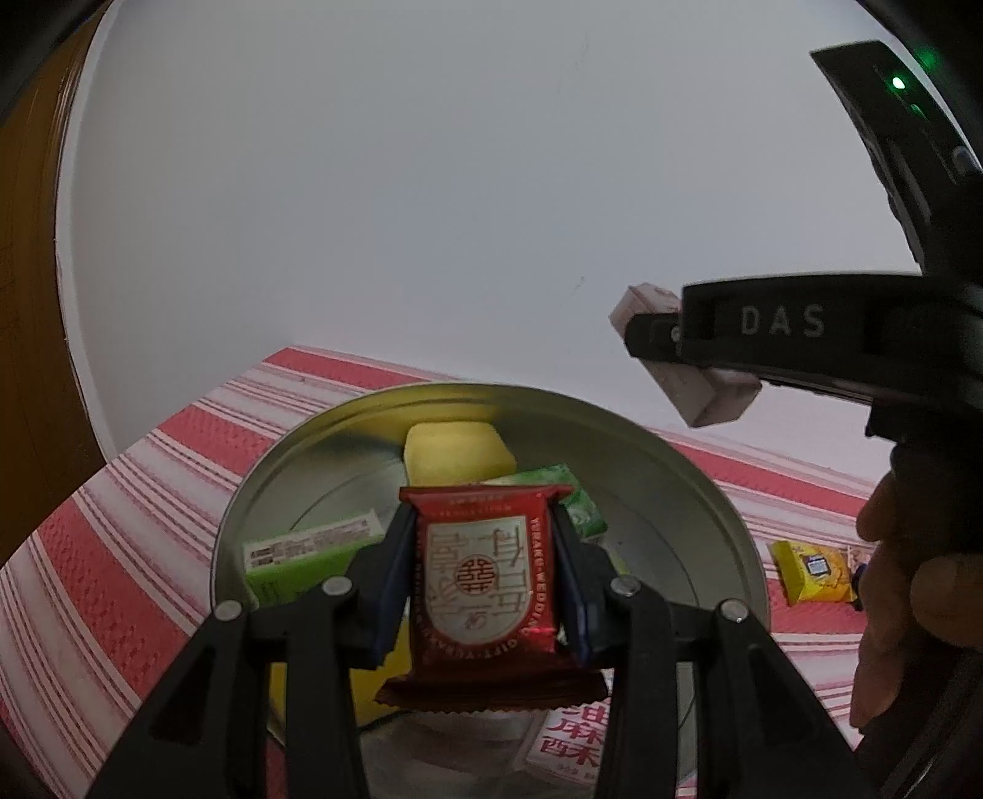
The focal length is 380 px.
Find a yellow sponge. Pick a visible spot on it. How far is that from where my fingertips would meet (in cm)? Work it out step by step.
Where the fingertips would meet: at (484, 519), depth ≈ 13.1 cm
Yellow sponge: at (442, 453), depth ≈ 26.1 cm
Ahead = object depth − fingertip depth = 26.1 − 13.1 = 13.0 cm
Right of the fingertips ≈ -3.0 cm
Down from the fingertips ≈ -1.2 cm
Total distance = √(ahead² + right² + down²) = √(13.0² + (-3.0)² + (-1.2)²) = 13.4 cm
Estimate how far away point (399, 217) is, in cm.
37.3
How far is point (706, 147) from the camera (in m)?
0.249
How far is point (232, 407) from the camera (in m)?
0.330
